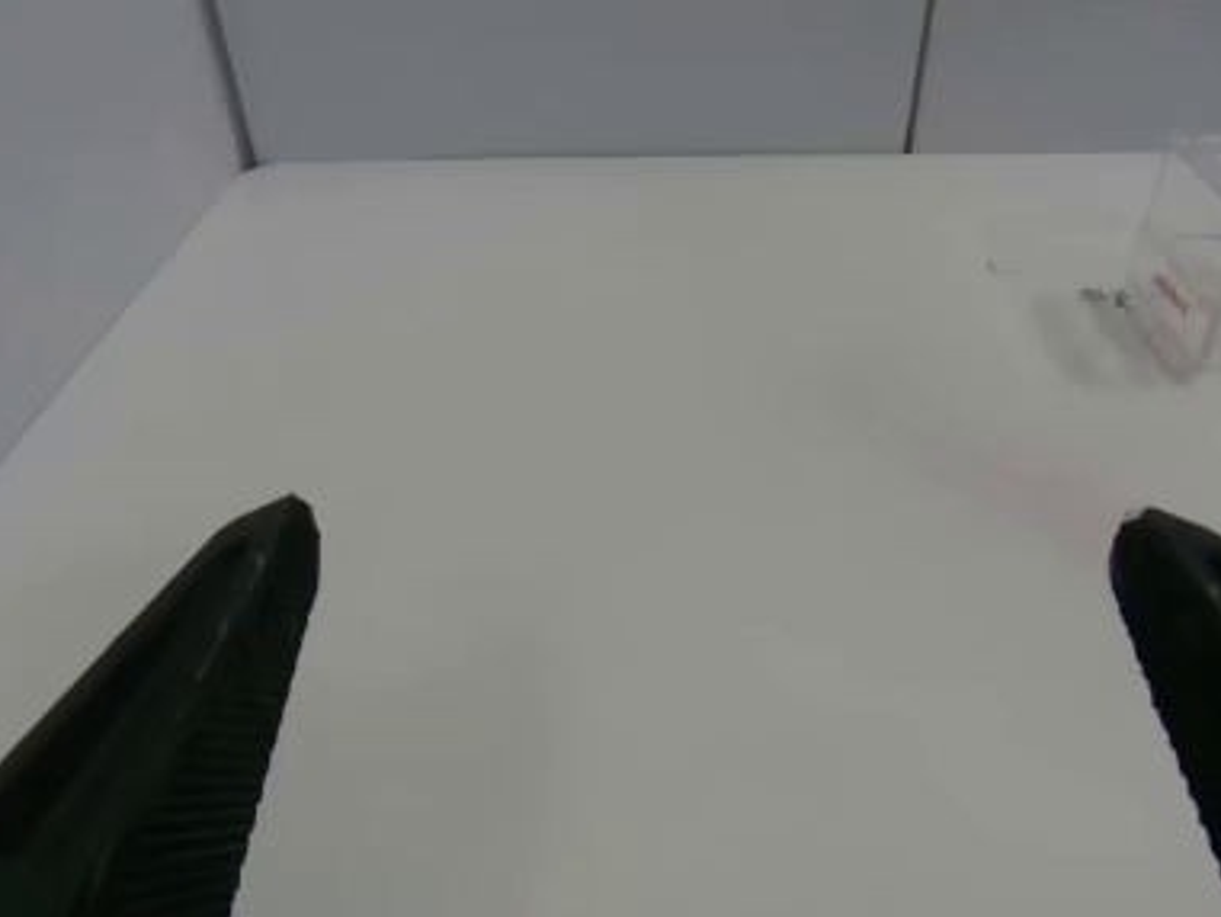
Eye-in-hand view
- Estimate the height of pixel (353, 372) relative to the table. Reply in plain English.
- It's 0 mm up.
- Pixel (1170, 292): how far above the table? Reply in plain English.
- It's 19 mm up.
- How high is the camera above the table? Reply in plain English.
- The camera is at 236 mm.
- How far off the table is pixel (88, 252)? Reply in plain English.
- Its height is 36 mm.
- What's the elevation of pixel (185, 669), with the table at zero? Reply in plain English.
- It's 171 mm up.
